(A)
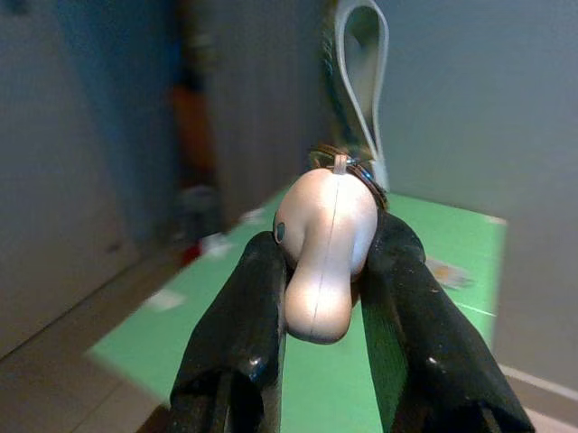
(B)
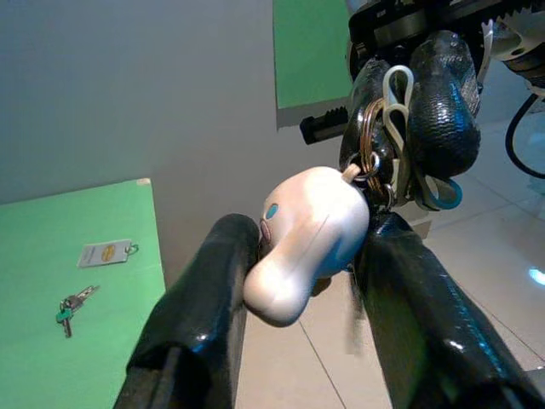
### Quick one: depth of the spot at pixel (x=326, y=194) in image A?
81 mm, roughly.

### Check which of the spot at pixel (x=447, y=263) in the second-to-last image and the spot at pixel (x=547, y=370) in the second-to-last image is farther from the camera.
The spot at pixel (x=547, y=370) in the second-to-last image is the farther one.

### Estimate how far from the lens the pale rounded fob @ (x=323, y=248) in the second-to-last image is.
I'd estimate 76 mm.

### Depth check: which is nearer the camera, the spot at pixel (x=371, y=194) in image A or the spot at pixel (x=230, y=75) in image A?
I'd say the spot at pixel (x=371, y=194) in image A.

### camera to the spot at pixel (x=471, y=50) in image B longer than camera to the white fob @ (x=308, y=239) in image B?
yes

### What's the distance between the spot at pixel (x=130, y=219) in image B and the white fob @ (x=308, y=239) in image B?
Around 612 mm.

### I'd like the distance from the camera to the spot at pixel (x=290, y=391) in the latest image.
I'd estimate 842 mm.

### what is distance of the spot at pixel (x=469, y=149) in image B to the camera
About 82 mm from the camera.

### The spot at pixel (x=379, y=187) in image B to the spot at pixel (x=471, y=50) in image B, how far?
Around 97 mm.

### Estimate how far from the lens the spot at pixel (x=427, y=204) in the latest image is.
Maybe 94 mm.

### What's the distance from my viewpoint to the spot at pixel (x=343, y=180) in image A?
83 mm from the camera.

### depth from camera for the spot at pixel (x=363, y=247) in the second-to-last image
About 78 mm from the camera.

